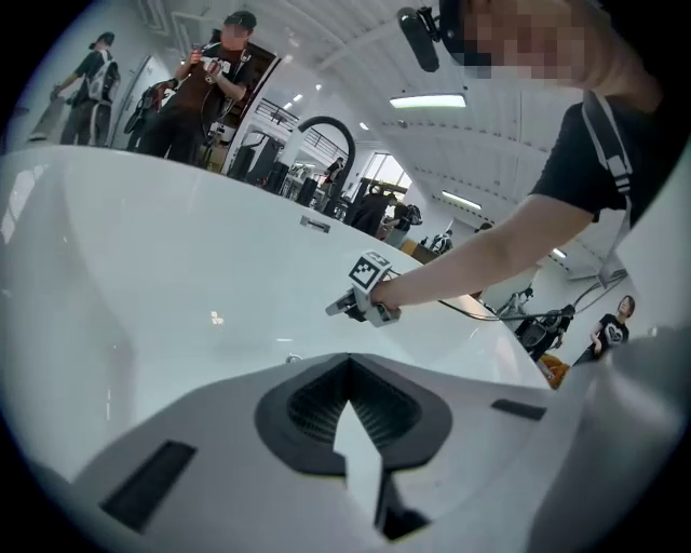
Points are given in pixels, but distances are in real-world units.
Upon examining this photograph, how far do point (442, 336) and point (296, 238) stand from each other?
79.1 centimetres

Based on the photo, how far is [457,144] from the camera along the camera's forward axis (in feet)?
7.17

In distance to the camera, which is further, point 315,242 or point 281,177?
point 315,242

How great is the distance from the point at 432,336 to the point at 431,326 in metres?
0.05

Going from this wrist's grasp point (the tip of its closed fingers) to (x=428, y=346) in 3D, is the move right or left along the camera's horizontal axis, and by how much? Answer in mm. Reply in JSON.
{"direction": "right", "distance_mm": 408}

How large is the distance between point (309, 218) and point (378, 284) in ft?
0.92

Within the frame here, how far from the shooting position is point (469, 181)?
3067 mm

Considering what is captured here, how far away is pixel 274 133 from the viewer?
5.38 meters

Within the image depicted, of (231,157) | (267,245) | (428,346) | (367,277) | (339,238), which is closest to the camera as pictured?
(367,277)

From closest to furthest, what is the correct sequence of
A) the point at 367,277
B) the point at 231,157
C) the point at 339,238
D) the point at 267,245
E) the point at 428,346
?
the point at 367,277, the point at 267,245, the point at 339,238, the point at 428,346, the point at 231,157

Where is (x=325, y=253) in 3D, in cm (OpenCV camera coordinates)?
(-6.9, -7.8, 55.8)

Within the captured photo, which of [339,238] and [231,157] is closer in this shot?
[339,238]

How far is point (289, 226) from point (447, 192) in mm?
4986

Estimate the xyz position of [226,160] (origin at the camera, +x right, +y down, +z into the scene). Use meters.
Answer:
(-1.892, -1.833, 1.928)

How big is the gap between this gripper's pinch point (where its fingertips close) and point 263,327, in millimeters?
547

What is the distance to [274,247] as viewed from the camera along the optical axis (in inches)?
18.36

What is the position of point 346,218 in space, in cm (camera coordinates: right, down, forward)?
(0.2, -21.8, 60.4)

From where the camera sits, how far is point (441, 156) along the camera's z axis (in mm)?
2840

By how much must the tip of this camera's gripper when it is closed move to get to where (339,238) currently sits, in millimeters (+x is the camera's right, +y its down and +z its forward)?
(-30, -188, 462)

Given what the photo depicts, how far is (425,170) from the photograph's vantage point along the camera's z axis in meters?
3.77

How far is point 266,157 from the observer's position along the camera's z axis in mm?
2345

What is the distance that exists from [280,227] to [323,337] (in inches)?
19.21

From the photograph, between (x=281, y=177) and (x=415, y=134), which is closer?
(x=281, y=177)

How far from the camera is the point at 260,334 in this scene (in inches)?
21.06

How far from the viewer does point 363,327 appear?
0.80 metres

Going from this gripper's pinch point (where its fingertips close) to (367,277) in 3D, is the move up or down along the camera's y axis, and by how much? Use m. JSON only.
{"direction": "up", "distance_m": 0.051}

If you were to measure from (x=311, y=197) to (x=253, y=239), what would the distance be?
0.21m
